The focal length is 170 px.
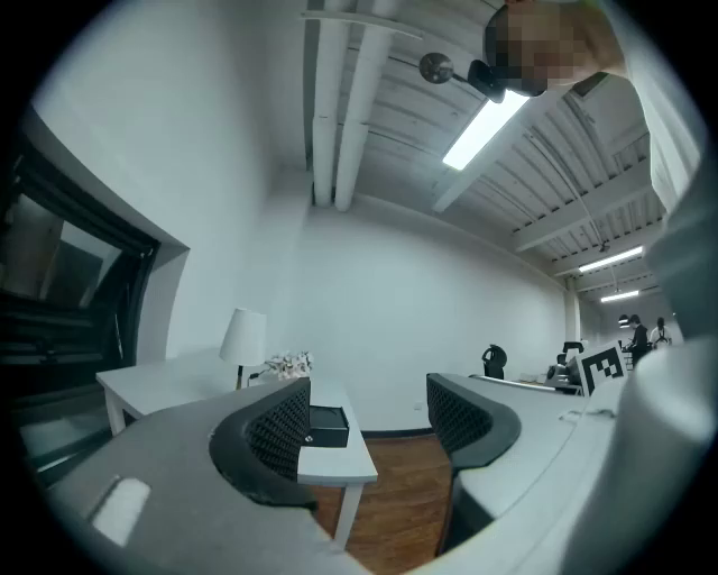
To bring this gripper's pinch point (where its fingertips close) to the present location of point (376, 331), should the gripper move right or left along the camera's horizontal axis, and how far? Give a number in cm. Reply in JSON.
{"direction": "right", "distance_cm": 14.1}

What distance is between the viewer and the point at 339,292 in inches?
61.51

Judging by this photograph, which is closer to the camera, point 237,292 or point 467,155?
point 467,155

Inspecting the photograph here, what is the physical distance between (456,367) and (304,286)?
1.814 m

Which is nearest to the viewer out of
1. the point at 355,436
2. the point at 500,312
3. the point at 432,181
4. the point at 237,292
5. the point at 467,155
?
the point at 355,436

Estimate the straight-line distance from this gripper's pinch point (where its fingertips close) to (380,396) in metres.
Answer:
1.674

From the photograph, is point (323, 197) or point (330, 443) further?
point (323, 197)

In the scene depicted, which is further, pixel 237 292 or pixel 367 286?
pixel 367 286

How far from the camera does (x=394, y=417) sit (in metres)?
1.433

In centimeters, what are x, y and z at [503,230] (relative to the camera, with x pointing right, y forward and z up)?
(217.7, 206.1, 88.6)

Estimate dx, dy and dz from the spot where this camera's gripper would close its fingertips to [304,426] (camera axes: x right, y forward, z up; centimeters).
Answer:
(-4.5, -1.9, -3.8)

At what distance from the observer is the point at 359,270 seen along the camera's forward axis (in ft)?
5.362

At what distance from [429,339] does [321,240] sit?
1483mm

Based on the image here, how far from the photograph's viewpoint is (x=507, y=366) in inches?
69.36

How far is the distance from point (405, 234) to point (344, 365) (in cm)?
149.3

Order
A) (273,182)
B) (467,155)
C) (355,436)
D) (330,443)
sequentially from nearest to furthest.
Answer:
1. (330,443)
2. (355,436)
3. (467,155)
4. (273,182)

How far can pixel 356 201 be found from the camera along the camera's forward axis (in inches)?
69.53

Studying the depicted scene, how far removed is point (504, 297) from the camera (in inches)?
75.78

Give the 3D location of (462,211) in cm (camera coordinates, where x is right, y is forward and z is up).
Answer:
(134.6, 192.1, 101.6)

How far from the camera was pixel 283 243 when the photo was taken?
1344 millimetres

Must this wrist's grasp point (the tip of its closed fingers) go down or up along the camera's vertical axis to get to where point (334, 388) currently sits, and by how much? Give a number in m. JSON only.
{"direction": "down", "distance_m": 0.539}

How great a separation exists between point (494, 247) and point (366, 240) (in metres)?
1.864

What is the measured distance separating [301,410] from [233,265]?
4.630 feet

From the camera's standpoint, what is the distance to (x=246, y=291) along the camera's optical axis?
1.207 m

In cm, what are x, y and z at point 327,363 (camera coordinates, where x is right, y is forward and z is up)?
(-30.0, 142.9, -67.0)

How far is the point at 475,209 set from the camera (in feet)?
6.258

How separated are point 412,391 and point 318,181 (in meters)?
2.215
